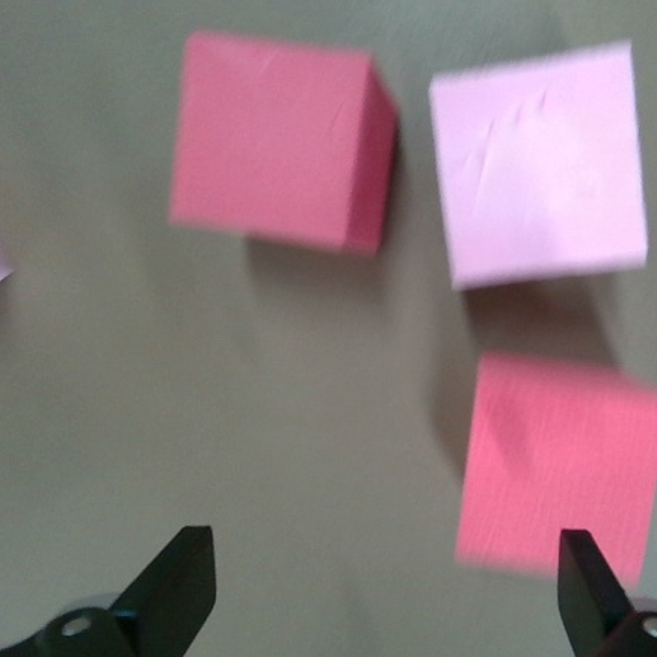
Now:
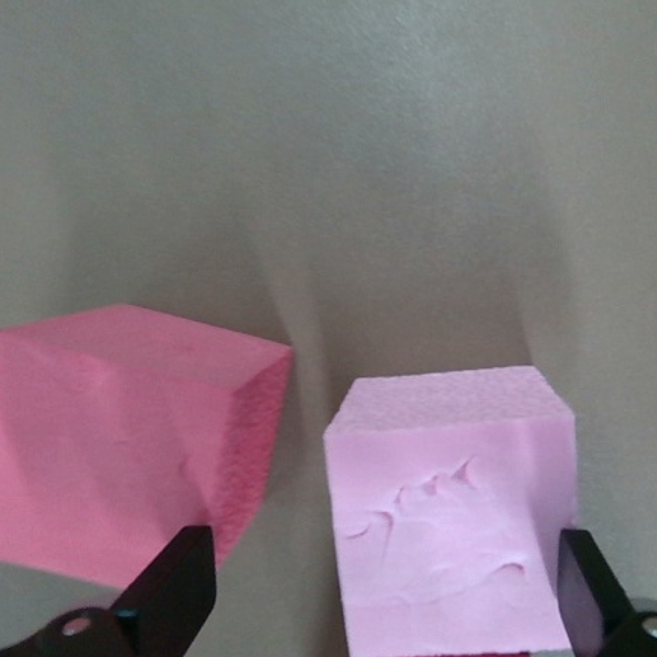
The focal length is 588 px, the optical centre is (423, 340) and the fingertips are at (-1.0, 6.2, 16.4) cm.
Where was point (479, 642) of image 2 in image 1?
[561, 255]
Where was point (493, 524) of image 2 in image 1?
[568, 149]
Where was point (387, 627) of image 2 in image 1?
[485, 246]
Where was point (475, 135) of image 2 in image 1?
out of view
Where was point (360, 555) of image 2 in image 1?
[461, 182]
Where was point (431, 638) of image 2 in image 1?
[521, 253]
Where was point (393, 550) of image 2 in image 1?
[487, 176]
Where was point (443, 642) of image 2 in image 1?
[531, 256]
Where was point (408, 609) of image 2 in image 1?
[501, 230]
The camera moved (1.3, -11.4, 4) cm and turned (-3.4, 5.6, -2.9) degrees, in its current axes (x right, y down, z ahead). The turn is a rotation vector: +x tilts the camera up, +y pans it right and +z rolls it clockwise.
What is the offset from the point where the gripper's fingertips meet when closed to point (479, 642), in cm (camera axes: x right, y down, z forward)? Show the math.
Match in image 1: (561, 255)
Lens distortion: small
Without the rotation = (561, 255) rotated by (3.4, -5.6, 2.9) degrees = (508, 227)
Parallax in y = 227 - 642 = -415 px
Pixels from centre = 227 - 340 = -113 px
Depth = (focal length · move down - pixels from centre · move ahead) / parallax = (588 · (-11.4) - (-113) · 4) / (-415) = (-6703.2 - (-452)) / (-415) = -6251.2 / (-415) = 15.1 cm
Right of the camera = (x - centre x) · depth / focal length = (479 - 423) · 15.1 / 588 = 1.4 cm
Down from the camera = (y - centre y) · depth / focal length = (642 - 340) · 15.1 / 588 = 7.8 cm
Offset = (right, down, depth) - fingertips = (1.4, 7.8, 15.1) - (-1.0, 6.2, 16.4) = (2.4, 1.6, -1.3) cm
Between the fingers? maybe
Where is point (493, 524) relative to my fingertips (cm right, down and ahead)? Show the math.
Match in image 1: (568, 149)
Lens distortion: small
Without the rotation = (568, 149) rotated by (3.4, -5.6, 2.9) degrees = (521, 120)
Parallax in y = 120 - 524 = -404 px
Pixels from centre = 120 - 340 = -220 px
Depth = (focal length · move down - pixels from centre · move ahead) / parallax = (588 · (-11.4) - (-220) · 4) / (-404) = (-6703.2 - (-880)) / (-404) = -5823.2 / (-404) = 14.4 cm
Right of the camera = (x - centre x) · depth / focal length = (493 - 423) · 14.4 / 588 = 1.7 cm
Down from the camera = (y - centre y) · depth / focal length = (524 - 340) · 14.4 / 588 = 4.5 cm
Offset = (right, down, depth) - fingertips = (1.7, 4.5, 14.4) - (-1.0, 6.2, 16.4) = (2.7, -1.7, -2.0) cm
Between the fingers? no
